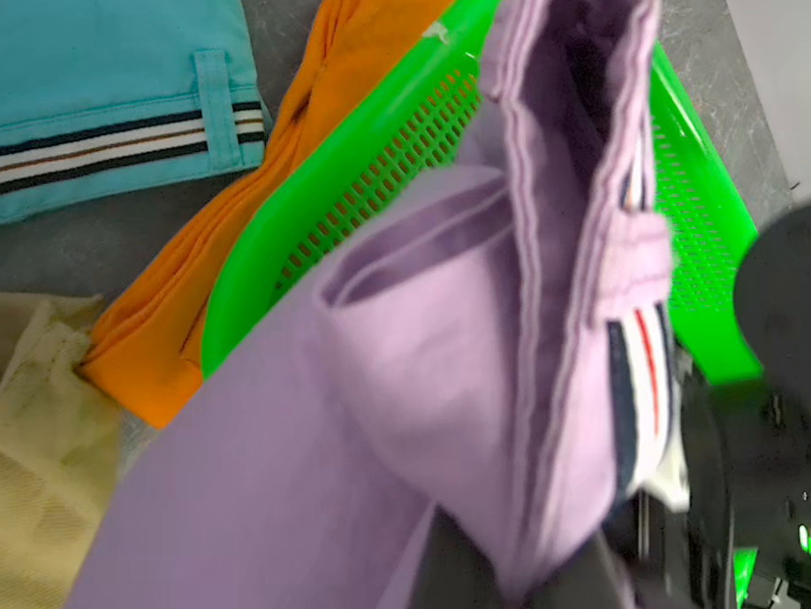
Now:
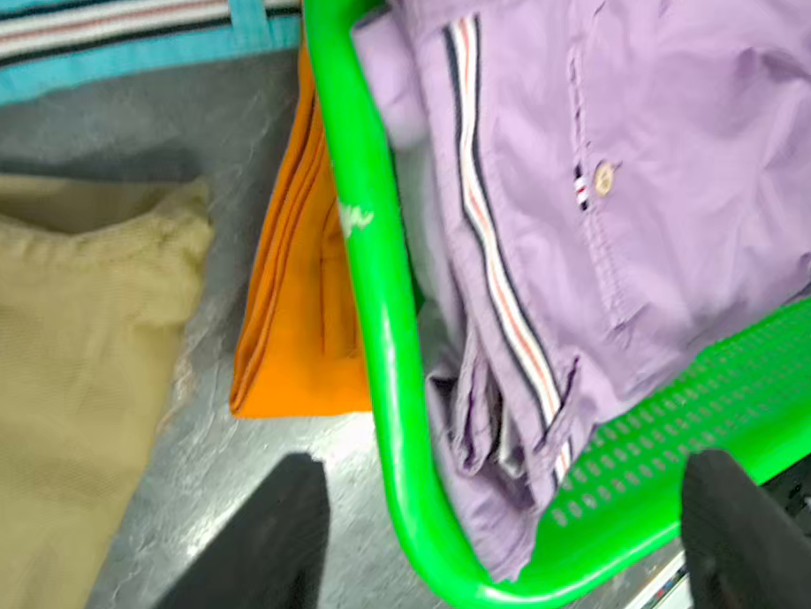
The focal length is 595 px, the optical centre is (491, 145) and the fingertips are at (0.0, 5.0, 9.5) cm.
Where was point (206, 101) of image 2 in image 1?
[170, 218]
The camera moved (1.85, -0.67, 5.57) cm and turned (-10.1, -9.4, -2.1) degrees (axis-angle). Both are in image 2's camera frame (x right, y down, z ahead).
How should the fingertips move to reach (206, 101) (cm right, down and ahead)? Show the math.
In image 1: (170, 218)
Lens distortion: small
Without the rotation = (170, 218) rotated by (10.1, 9.4, 2.1) degrees = (288, 102)
Shift in x = 288 - 206 = 82 px
Pixels from centre = 288 - 491 = -203 px
Depth = (focal length × move right - pixels from centre × move ahead) / shift = (595 × 1.85 - (-203) × 5.57) / 82 = (1100.75 - (-1130.71)) / 82 = 2231.46 / 82 = 27.2 cm
Right of the camera = (x - centre x) × depth / focal length = (206 - 491) × 27.2 / 595 = -13.0 cm
Down from the camera = (y - centre y) × depth / focal length = (101 - 145) × 27.2 / 595 = -2.0 cm
From the fingertips = (right, down, depth) - fingertips = (-13.0, -2.0, 27.2) - (0.0, 5.0, 9.5) = (-13.0, -7.0, 17.7) cm
Between the fingers? no
